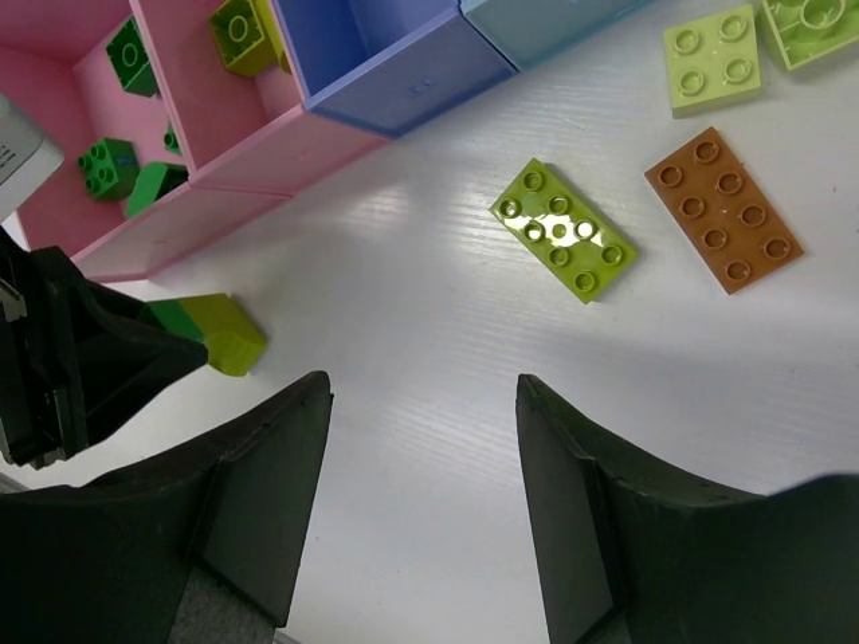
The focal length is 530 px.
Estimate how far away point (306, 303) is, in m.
0.323
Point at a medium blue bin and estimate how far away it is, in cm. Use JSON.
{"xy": [389, 59], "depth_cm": 19.9}
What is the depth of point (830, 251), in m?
0.209
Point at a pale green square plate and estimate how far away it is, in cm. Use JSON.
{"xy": [716, 57], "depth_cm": 20.1}
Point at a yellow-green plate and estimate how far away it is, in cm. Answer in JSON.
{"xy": [563, 228], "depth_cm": 23.4}
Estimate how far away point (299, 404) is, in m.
0.120
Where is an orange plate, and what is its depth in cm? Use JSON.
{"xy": [726, 209], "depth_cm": 21.4}
